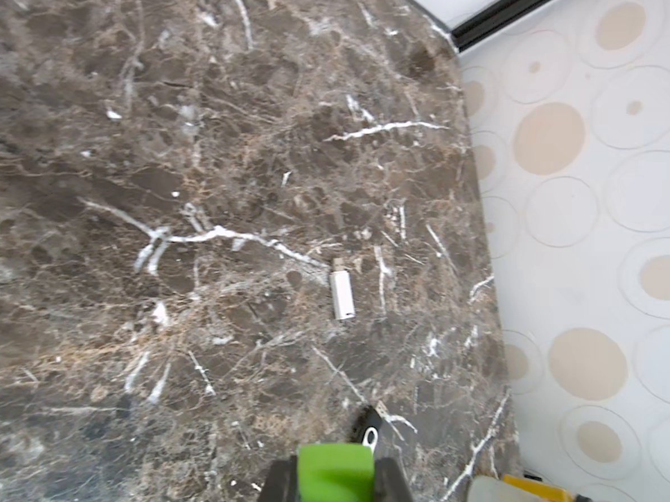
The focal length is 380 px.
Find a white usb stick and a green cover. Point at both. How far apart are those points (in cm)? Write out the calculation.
White usb stick: at (338, 277), depth ≈ 35.5 cm
Green cover: at (335, 470), depth ≈ 8.6 cm
Difference in the image plane ≈ 3.3 cm
Depth difference = 35.5 − 8.6 = 26.9 cm
Straight-line distance = √(difference in the image plane² + depth difference²) = √(3.3² + 26.9²) = 27.1 cm
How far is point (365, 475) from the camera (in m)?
0.086
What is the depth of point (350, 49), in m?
0.427
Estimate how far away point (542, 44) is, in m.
0.608
